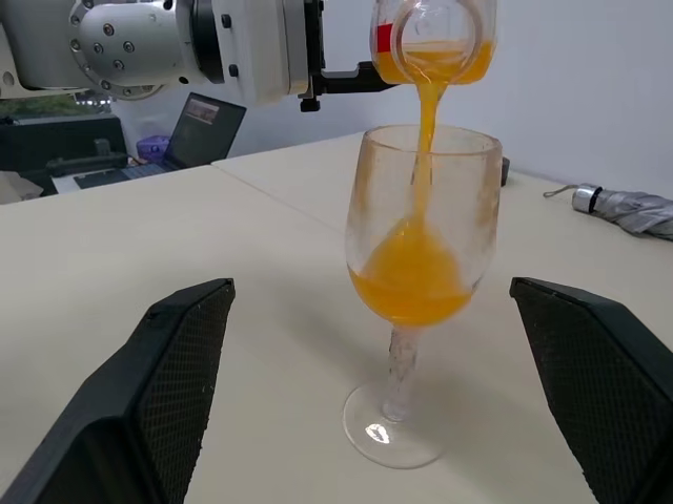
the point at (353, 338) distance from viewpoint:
13 in.
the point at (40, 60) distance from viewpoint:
9 in.
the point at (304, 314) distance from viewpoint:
14 in.
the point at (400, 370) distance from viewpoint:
10 in.
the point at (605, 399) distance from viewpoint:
3 in.
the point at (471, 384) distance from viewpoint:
11 in.
